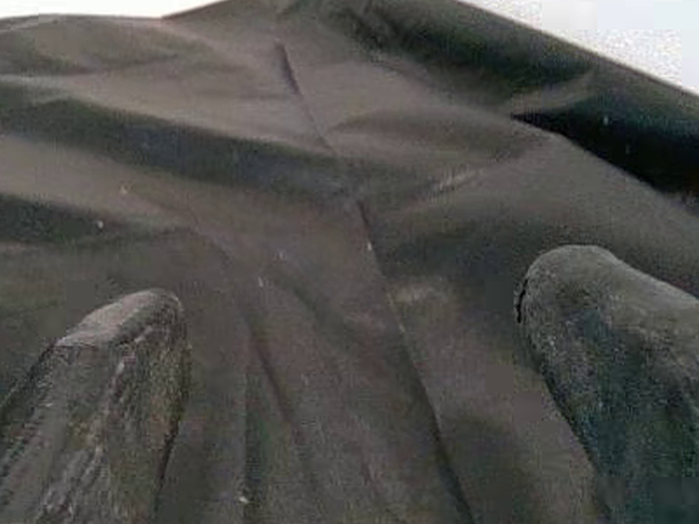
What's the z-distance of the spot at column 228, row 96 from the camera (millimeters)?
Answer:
I'd say 278 mm.
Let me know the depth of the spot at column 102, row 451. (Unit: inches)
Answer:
2.6 in from the camera.
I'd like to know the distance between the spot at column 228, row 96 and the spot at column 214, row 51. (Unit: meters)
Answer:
~0.068 m
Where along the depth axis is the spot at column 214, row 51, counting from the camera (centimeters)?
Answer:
Close to 33.4 cm.
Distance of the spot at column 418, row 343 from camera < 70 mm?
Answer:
Nope
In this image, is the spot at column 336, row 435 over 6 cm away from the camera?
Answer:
Yep
